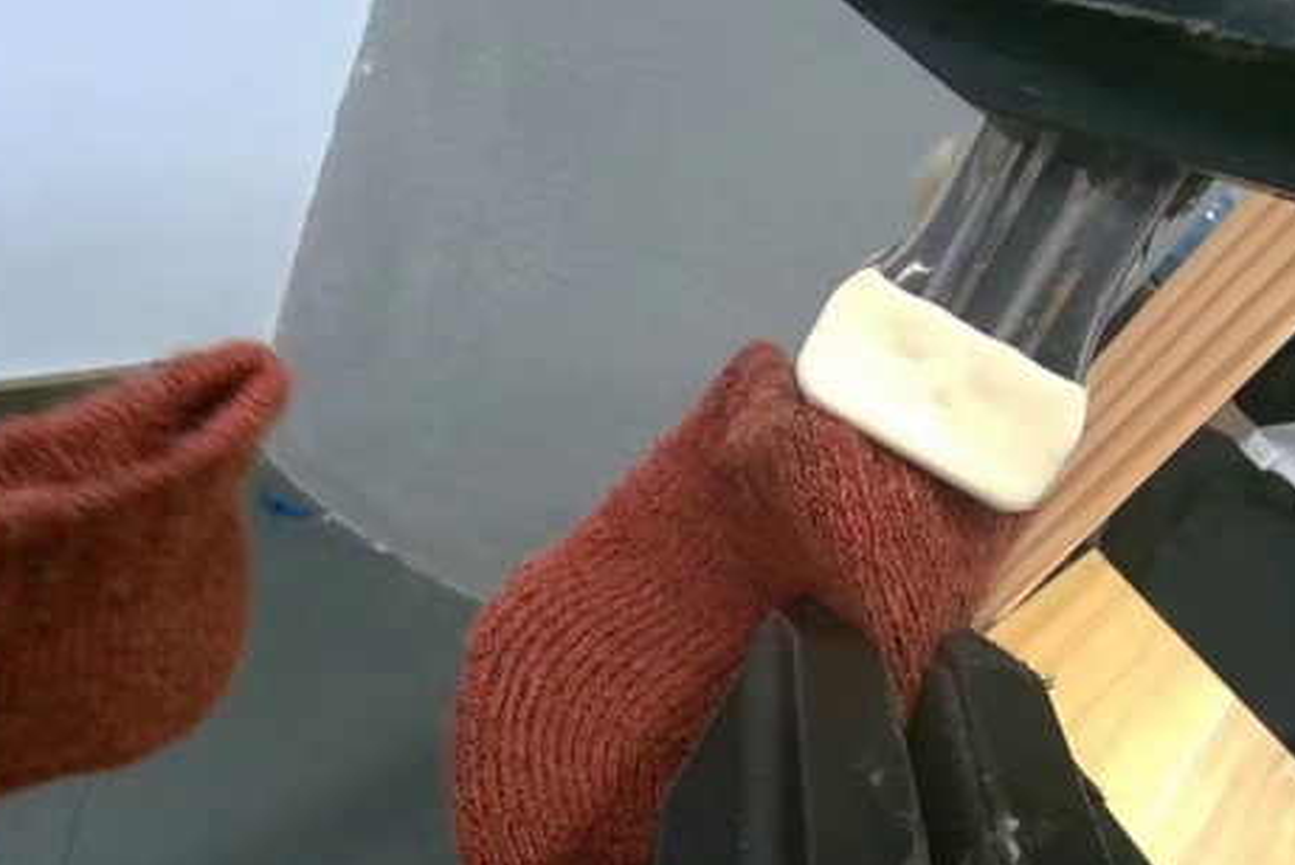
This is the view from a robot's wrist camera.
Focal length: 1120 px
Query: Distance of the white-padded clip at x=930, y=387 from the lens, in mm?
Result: 87 mm
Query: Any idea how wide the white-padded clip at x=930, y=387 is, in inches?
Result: 0.4 in
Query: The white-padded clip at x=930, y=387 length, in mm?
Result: 22 mm
